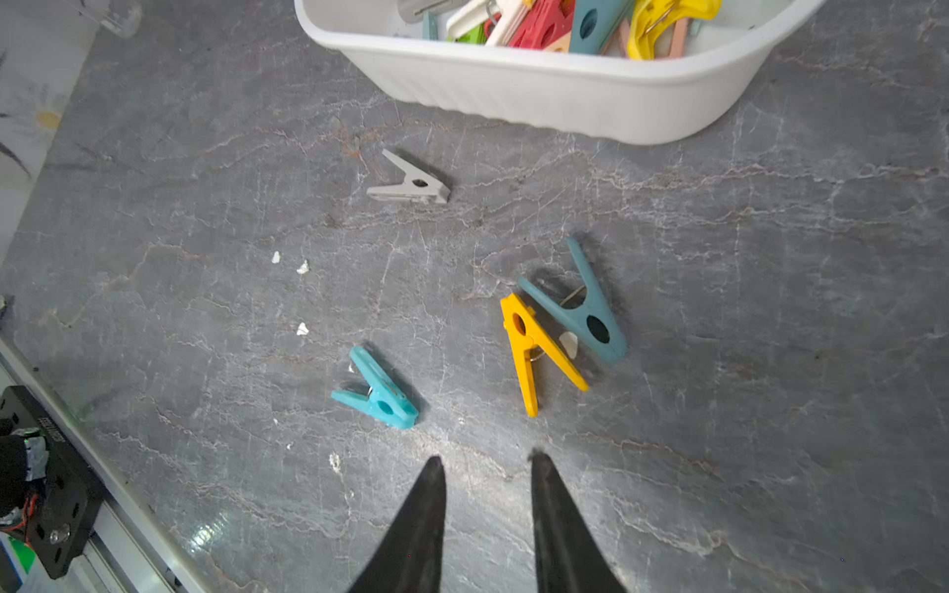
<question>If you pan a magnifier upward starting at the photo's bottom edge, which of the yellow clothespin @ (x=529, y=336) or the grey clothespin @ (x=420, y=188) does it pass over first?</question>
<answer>the yellow clothespin</answer>
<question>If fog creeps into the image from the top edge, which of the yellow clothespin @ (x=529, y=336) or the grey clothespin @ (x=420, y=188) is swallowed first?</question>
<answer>the grey clothespin</answer>
